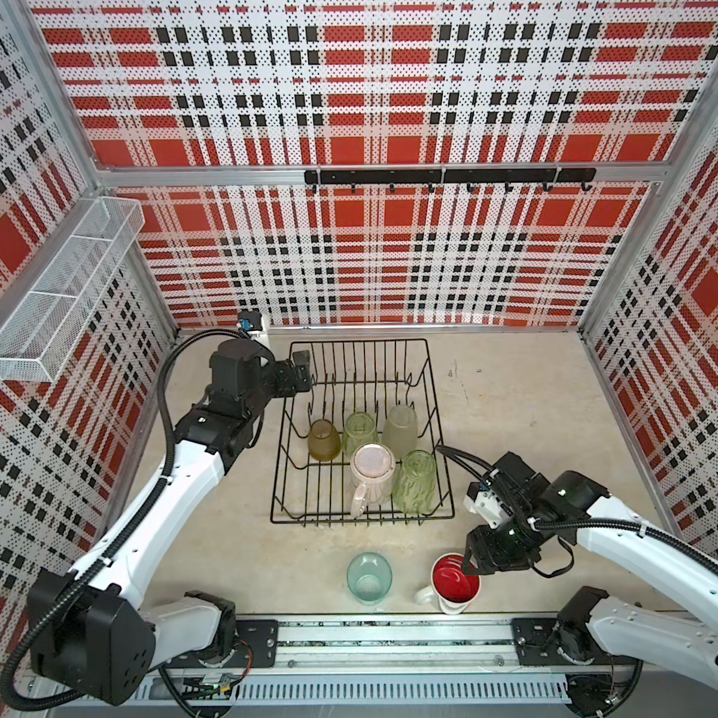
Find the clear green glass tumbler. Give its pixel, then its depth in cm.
(416, 478), 78.6 cm
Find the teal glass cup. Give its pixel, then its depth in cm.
(369, 575), 81.6 cm
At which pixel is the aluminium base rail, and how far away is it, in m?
(410, 666), 0.737 m
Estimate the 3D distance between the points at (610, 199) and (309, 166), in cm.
66.6
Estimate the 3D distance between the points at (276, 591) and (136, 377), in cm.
64.3
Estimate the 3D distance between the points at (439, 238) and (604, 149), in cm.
37.5
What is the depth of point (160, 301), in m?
1.176
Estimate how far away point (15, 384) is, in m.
0.719
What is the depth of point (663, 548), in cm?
48.1
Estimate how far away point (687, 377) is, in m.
0.900
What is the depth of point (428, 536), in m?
0.872
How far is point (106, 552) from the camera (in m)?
0.426
